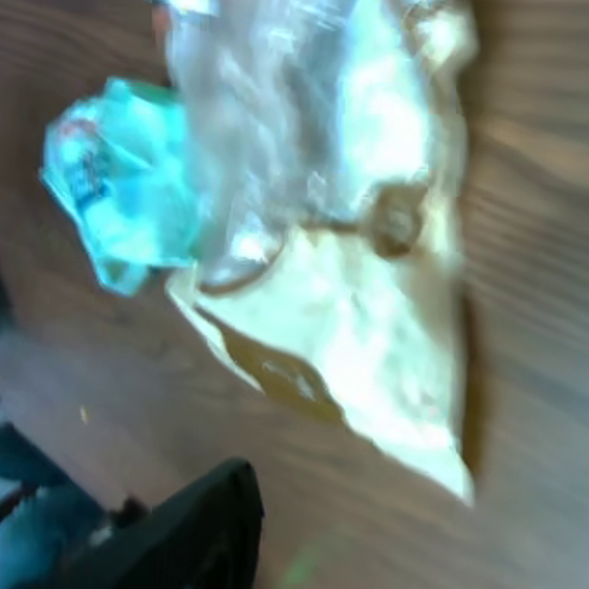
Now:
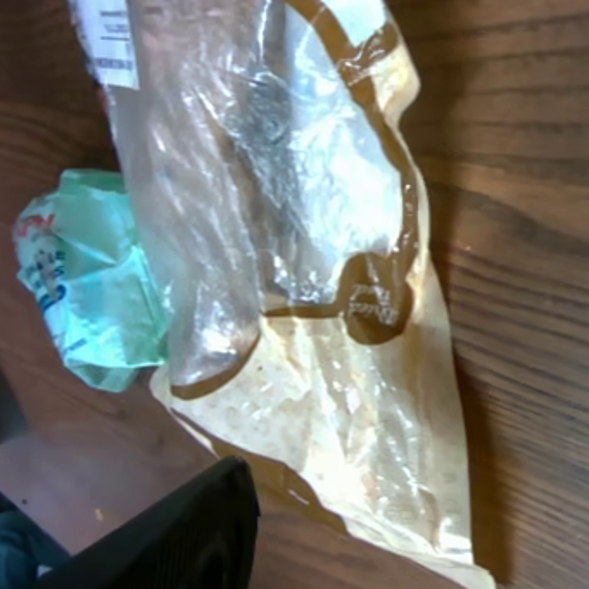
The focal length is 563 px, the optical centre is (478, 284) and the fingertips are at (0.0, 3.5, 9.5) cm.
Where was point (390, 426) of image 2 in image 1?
[399, 332]
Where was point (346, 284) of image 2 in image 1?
[379, 208]
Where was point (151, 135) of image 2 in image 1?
[219, 58]
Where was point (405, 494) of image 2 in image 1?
[406, 392]
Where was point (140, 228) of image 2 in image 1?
[192, 141]
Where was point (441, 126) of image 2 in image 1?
[477, 82]
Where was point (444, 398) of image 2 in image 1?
[448, 314]
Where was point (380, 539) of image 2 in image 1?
[374, 430]
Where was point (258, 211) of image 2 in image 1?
[306, 136]
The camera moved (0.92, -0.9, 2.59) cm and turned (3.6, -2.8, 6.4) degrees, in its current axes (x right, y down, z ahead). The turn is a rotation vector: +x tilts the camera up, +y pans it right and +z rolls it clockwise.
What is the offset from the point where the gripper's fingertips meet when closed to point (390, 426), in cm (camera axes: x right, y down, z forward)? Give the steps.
Match in image 1: (399, 332)
Lens distortion: small
With the camera's turn undone = (399, 332) rotated by (-3.6, 2.8, -6.4) degrees = (434, 374)
Parallax in y = 374 - 426 = -52 px
Pixels from centre = 374 - 284 = 90 px
Depth = (focal length * move down - pixels from centre * move ahead) / parallax = (563 * (-0.9) - 90 * 2.59) / (-52) = (-506.7 - 233.1) / (-52) = -739.8 / (-52) = 14.2 cm
Right of the camera = (x - centre x) * depth / focal length = (390 - 478) * 14.2 / 563 = -2.2 cm
Down from the camera = (y - centre y) * depth / focal length = (426 - 284) * 14.2 / 563 = 3.6 cm
Offset = (right, down, depth) - fingertips = (-2.2, 3.6, 14.2) - (0.0, 3.5, 9.5) = (-2.2, 0.1, 4.7) cm
Is that point where the fingertips would close? no
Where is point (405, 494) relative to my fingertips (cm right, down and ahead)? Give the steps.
Match in image 1: (406, 392)
Lens distortion: small
With the camera's turn undone = (406, 392) rotated by (-3.6, 2.8, -6.4) degrees = (447, 434)
Parallax in y = 434 - 494 = -60 px
Pixels from centre = 434 - 284 = 150 px
Depth = (focal length * move down - pixels from centre * move ahead) / parallax = (563 * (-0.9) - 150 * 2.59) / (-60) = (-506.7 - 388.5) / (-60) = -895.2 / (-60) = 14.9 cm
Right of the camera = (x - centre x) * depth / focal length = (405 - 478) * 14.9 / 563 = -1.9 cm
Down from the camera = (y - centre y) * depth / focal length = (494 - 284) * 14.9 / 563 = 5.6 cm
Offset = (right, down, depth) - fingertips = (-1.9, 5.6, 14.9) - (0.0, 3.5, 9.5) = (-1.9, 2.1, 5.4) cm
Is that point where the fingertips would close? no
